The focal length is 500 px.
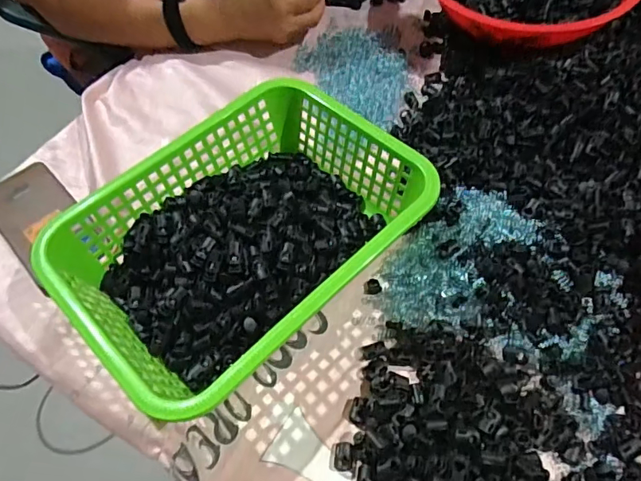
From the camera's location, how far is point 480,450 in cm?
35.4

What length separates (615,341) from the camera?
1.269 feet

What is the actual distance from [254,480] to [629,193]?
0.42m

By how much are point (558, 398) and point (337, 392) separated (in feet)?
0.56

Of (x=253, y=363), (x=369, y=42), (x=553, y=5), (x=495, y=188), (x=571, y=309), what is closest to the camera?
(x=253, y=363)

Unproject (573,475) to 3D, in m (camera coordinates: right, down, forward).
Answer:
(0.182, 0.168, 0.356)

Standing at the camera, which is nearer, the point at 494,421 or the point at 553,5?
the point at 494,421

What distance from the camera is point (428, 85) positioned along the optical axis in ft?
1.98

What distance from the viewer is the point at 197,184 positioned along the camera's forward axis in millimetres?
488

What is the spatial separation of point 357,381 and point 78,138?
16.71 inches

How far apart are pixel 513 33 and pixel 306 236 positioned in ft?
1.12

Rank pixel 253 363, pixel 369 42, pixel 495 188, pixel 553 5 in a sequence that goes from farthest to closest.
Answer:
pixel 369 42 > pixel 553 5 > pixel 495 188 > pixel 253 363

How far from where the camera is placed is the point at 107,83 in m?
0.64

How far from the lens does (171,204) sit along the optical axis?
1.538ft

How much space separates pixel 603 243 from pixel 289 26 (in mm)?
430

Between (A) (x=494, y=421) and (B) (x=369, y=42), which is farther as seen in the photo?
(B) (x=369, y=42)

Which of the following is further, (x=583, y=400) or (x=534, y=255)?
(x=534, y=255)

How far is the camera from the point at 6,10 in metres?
0.77

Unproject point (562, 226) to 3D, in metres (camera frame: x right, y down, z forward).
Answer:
(0.215, -0.012, 0.441)

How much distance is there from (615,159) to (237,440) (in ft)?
1.43

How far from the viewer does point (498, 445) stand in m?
0.36

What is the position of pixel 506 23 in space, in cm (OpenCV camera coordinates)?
(20.9, -24.4, 55.9)

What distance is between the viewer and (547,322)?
40.3cm
